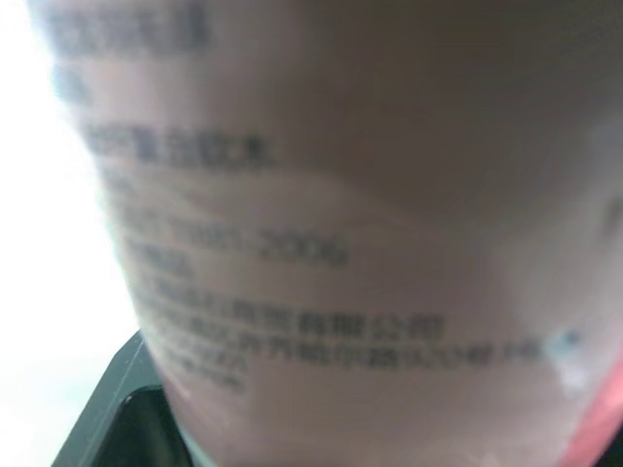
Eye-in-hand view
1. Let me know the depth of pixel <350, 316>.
6.5 cm
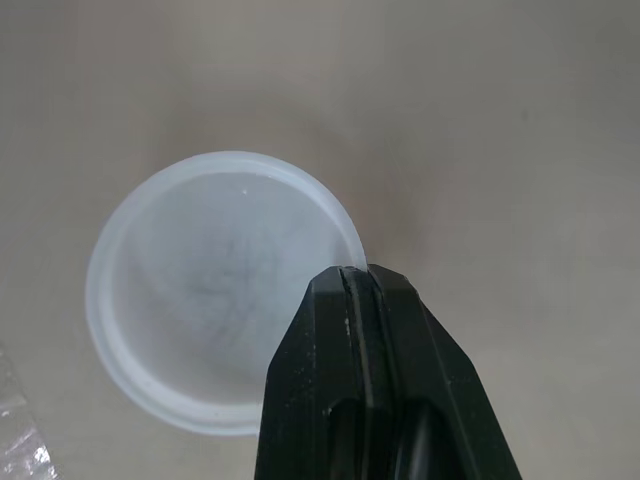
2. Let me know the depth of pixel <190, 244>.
10.1 cm
